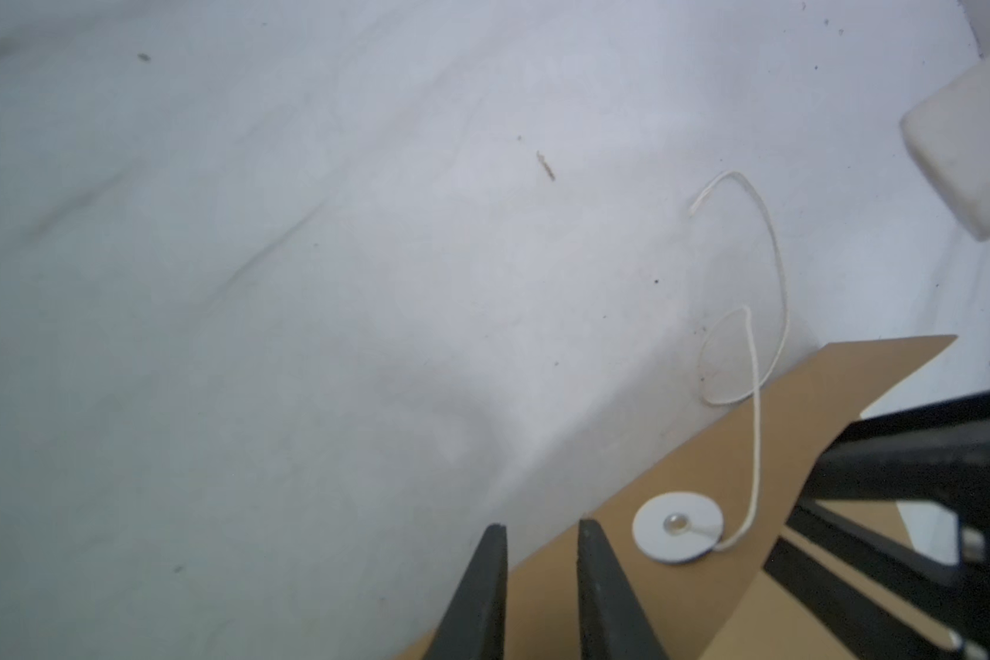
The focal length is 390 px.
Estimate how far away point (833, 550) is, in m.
0.124
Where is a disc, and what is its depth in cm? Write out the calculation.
Position in the image: (677, 522)
Edge pixels: (632, 527), (723, 527)
Span in pixels = 723 - 632 = 91 px
Actual span ≈ 2.2 cm
Depth = focal length * actual span / span in pixels = 390 * 2.2 / 91 = 9.4 cm
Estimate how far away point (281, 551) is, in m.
0.092
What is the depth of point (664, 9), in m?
0.170
